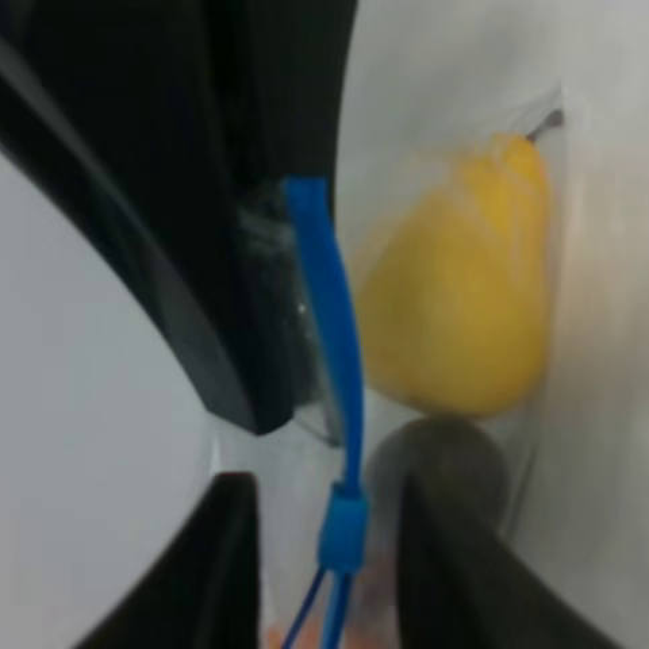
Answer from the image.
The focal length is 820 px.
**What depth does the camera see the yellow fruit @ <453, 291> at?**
209mm.

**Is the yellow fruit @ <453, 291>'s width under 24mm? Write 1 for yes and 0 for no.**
0

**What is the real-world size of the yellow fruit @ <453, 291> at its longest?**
69mm.

